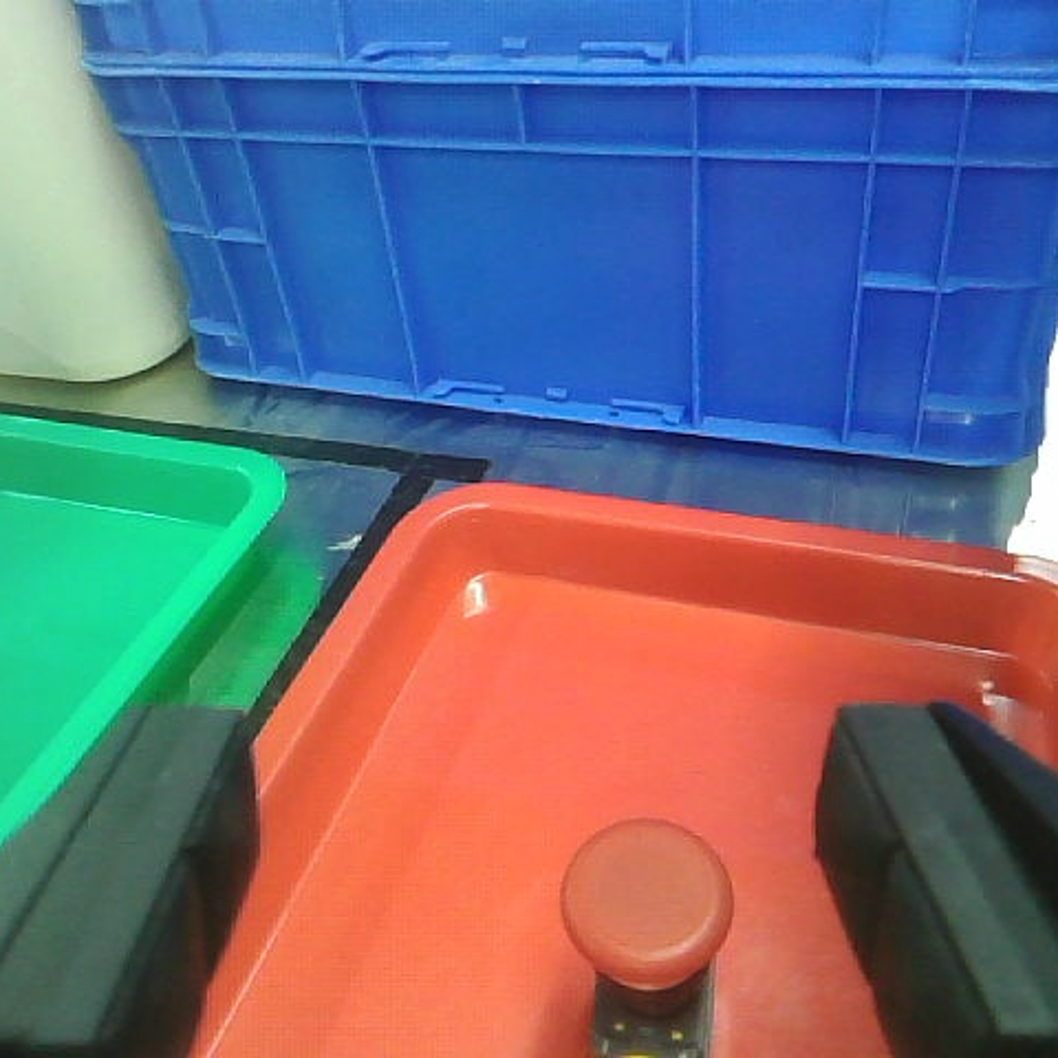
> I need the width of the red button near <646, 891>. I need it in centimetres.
3.6
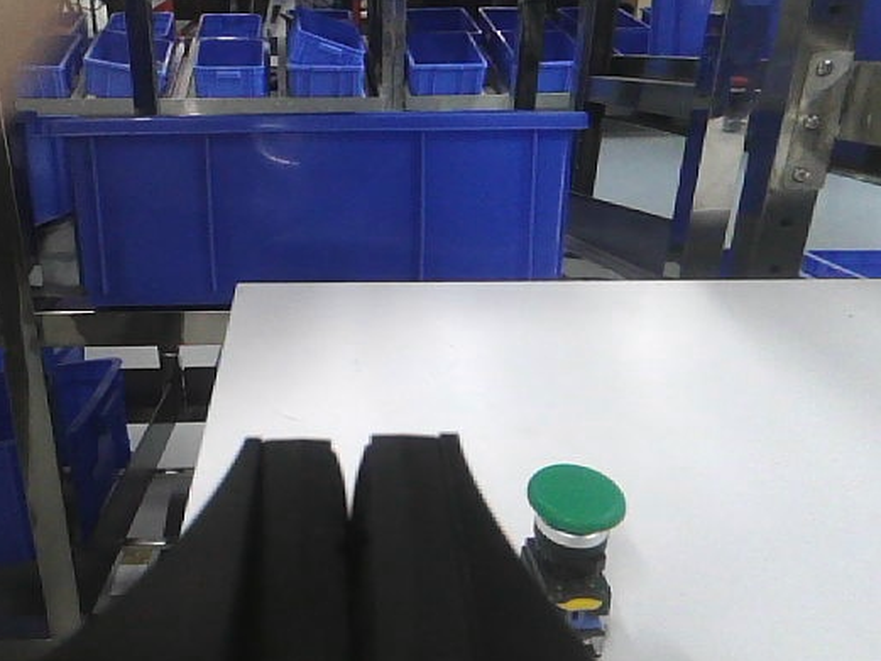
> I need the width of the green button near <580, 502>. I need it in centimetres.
3.6
